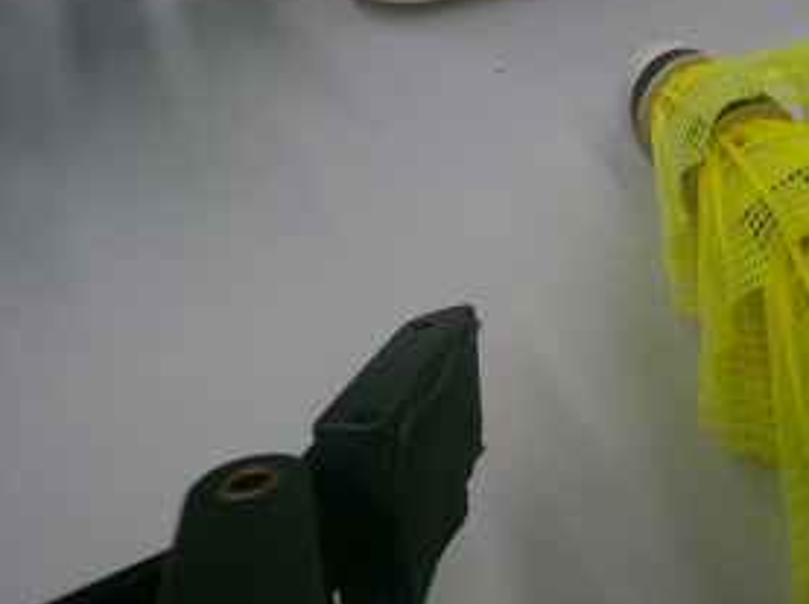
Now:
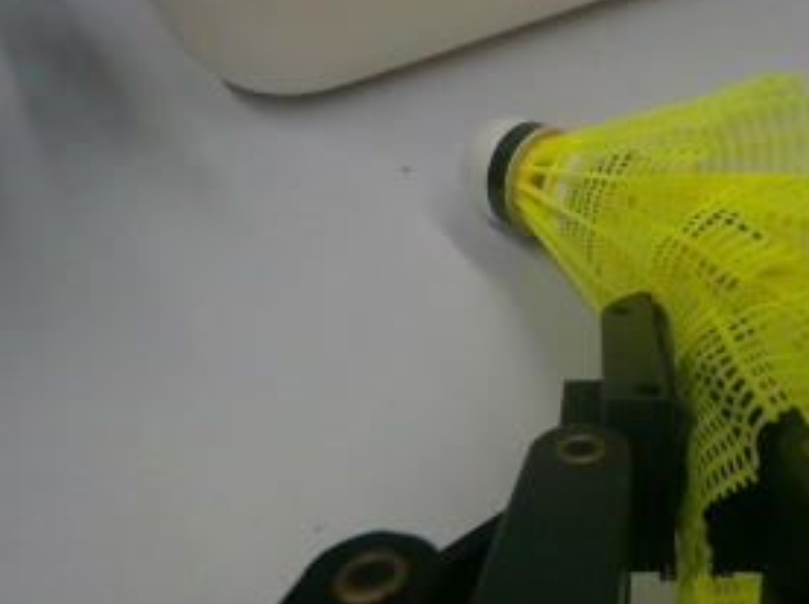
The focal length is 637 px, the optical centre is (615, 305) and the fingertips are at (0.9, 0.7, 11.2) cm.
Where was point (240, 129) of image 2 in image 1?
[358, 32]
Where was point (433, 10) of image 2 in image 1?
out of view
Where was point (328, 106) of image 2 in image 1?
[437, 14]
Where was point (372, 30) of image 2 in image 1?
out of view
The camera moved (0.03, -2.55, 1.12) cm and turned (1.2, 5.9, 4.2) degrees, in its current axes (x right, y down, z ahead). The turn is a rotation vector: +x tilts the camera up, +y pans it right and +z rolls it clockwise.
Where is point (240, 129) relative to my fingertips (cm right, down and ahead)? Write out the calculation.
Same point in image 1: (358, 32)
Lens distortion: small
With the camera's turn undone = (358, 32) rotated by (-1.2, -5.9, -4.2) degrees = (261, 57)
Parallax in y = 57 - 129 = -72 px
Pixels from centre = 57 - 305 = -248 px
Depth = (focal length * move down - pixels from centre * move ahead) / parallax = (637 * (-2.55) - (-248) * 1.12) / (-72) = (-1624.35 - (-277.76)) / (-72) = -1346.59 / (-72) = 18.7 cm
Right of the camera = (x - centre x) * depth / focal length = (240 - 615) * 18.7 / 637 = -11.0 cm
Down from the camera = (y - centre y) * depth / focal length = (129 - 305) * 18.7 / 637 = -5.2 cm
Offset = (right, down, depth) - fingertips = (-11.0, -5.2, 18.7) - (0.9, 0.7, 11.2) = (-11.9, -5.9, 7.5) cm
Between the fingers? no
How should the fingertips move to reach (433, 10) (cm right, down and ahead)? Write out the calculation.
Same point in image 1: out of view, so can't triangulate
Estimated depth ≈ 18.9 cm
Right of the camera = (x - centre x) * depth / focal length = (433 - 615) * 18.9 / 637 = -5.4 cm
Down from the camera = (y - centre y) * depth / focal length = (10 - 305) * 18.9 / 637 = -8.8 cm
Offset = (right, down, depth) - fingertips = (-5.4, -8.8, 18.9) - (0.9, 0.7, 11.2) = (-6.3, -9.5, 7.7) cm
Between the fingers? no
